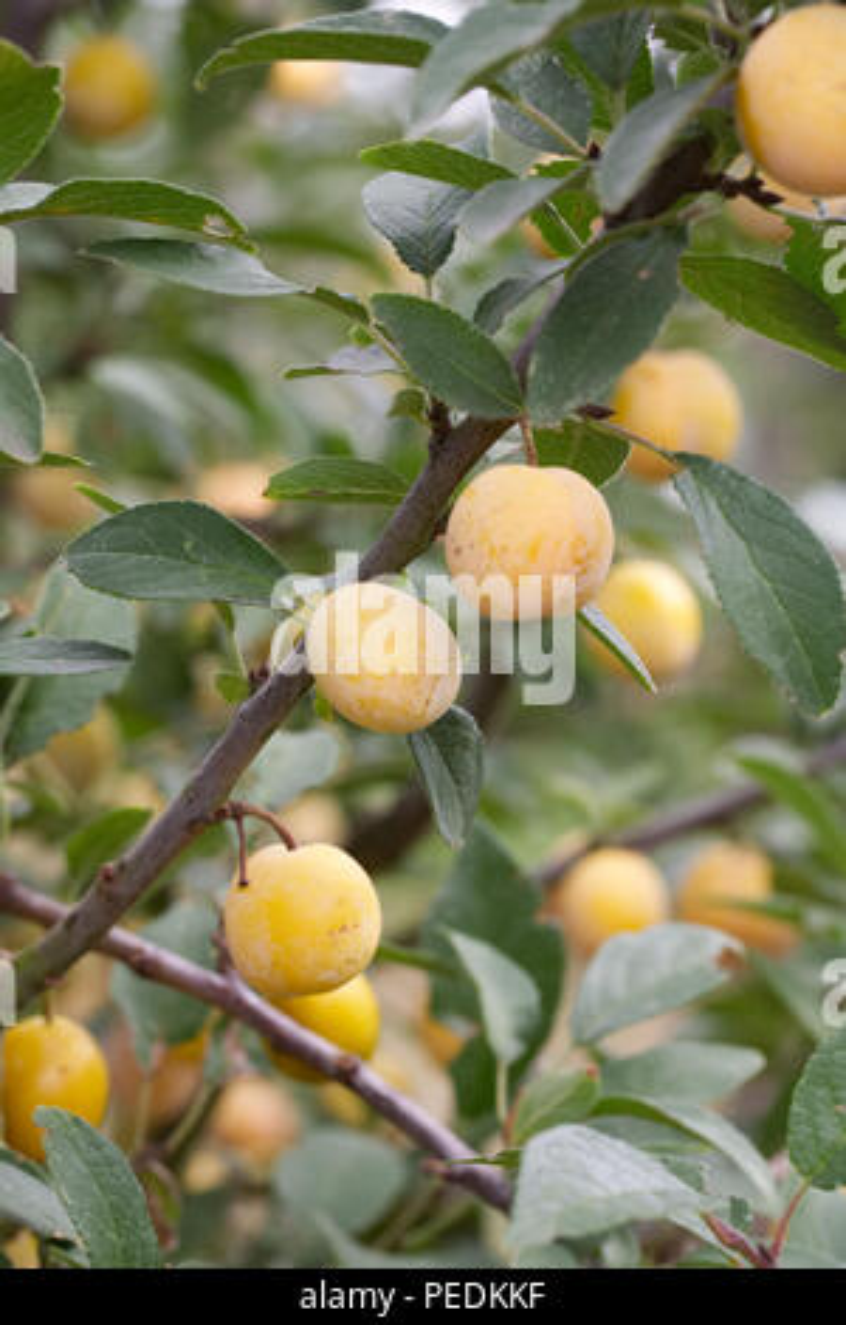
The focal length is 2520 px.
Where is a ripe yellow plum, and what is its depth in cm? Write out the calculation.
Location: (528, 542)
Opposite edges: (446, 551), (613, 531)
Apparent span = sqrt((613 - 446)^2 + (551 - 531)^2) = 168 px
Actual span ≈ 2.6 cm
Depth = focal length * actual span / apparent span = 2520 * 2.6 / 168 = 39.0 cm
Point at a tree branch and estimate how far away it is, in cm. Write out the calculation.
Location: (289, 689)
Opposite edges: (35, 993), (703, 139)
Apparent span = sqrt((703 - 35)^2 + (993 - 139)^2) = 1084 px
Actual span ≈ 18.2 cm
Depth = focal length * actual span / apparent span = 2520 * 18.2 / 1084 = 42.3 cm
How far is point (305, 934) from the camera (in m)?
0.430
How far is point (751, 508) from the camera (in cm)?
42.2
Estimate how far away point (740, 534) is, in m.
0.421
